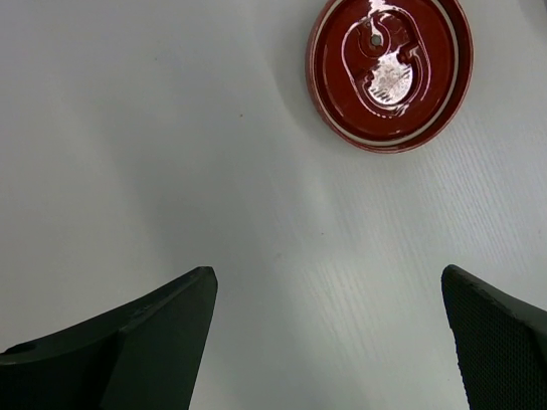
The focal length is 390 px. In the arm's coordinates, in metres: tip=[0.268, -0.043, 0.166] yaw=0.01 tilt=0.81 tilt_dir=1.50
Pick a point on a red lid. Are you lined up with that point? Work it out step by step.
Red lid: at (390, 48)
Spot straight below the gripper: (310, 238)
Gap right in the picture ≈ 0.054 m
Gap up in the picture ≈ 0.131 m
Picture right, in the arm's axes = (cos(yaw), sin(yaw)) = (cos(0.01), sin(0.01)) = (1.000, 0.010)
Picture up, in the arm's axes = (-sin(yaw), cos(yaw)) = (-0.010, 1.000)
Move = gap right · picture right + gap up · picture up = 0.054 · (1.000, 0.010) + 0.131 · (-0.010, 1.000) = (0.053, 0.132) m
New position = tip + move = (0.268, -0.043) + (0.053, 0.132) = (0.321, 0.089) m
Length of the move = √(0.053² + 0.132²) = 0.142 m
Lined up (within 0.02 m)? 0.142 ≥ 0.02, so no
